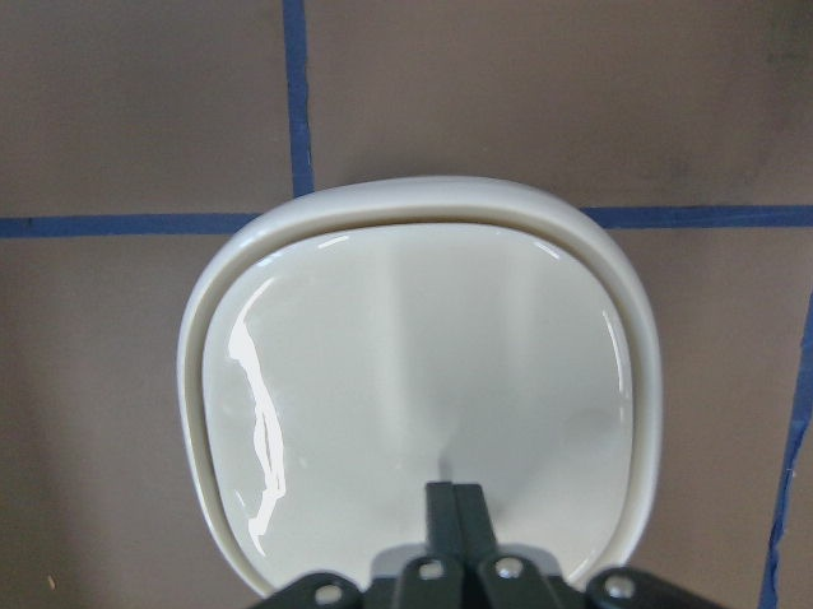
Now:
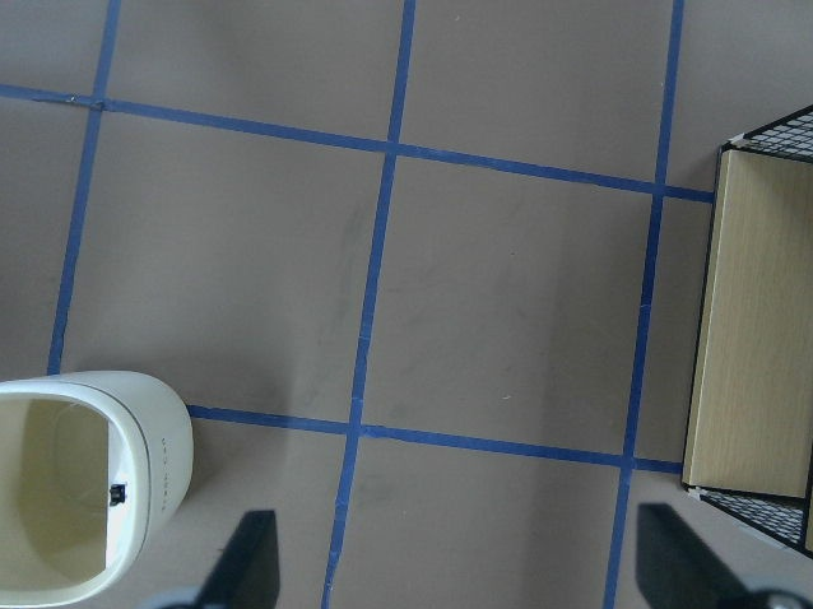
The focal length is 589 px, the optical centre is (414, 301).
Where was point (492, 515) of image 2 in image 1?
out of view
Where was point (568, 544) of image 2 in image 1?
out of view
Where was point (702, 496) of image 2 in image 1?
out of view
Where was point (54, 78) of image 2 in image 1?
out of view
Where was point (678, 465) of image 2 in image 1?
out of view
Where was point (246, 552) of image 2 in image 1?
on the gripper
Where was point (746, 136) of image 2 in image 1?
out of view
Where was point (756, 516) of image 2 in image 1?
out of view
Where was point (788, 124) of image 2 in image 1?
out of view
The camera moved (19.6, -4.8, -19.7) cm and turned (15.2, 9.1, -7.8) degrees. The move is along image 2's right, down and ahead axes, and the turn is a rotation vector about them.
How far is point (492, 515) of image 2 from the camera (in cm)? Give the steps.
In image 1: out of view, so can't triangulate
Depth: about 49.5 cm
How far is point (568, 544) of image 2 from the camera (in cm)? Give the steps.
In image 1: out of view, so can't triangulate
Depth: about 49.9 cm
